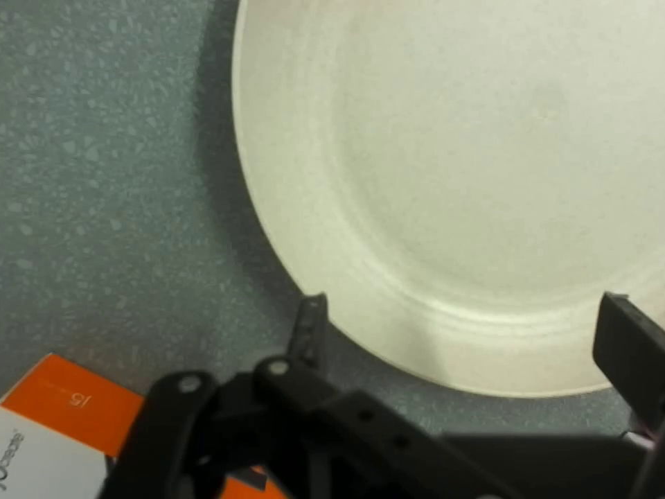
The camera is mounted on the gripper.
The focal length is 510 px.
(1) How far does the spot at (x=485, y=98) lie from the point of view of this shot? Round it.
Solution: 21 cm.
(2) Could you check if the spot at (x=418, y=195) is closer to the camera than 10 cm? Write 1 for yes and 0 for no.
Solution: 0
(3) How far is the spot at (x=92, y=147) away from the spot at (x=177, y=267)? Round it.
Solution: 6 cm.
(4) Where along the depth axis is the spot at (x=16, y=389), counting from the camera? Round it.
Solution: 23 cm.
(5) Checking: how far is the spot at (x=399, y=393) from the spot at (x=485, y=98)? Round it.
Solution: 15 cm.
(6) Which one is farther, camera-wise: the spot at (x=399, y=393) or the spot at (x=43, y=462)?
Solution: The spot at (x=399, y=393).
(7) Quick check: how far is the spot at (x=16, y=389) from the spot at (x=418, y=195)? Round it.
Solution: 19 cm.
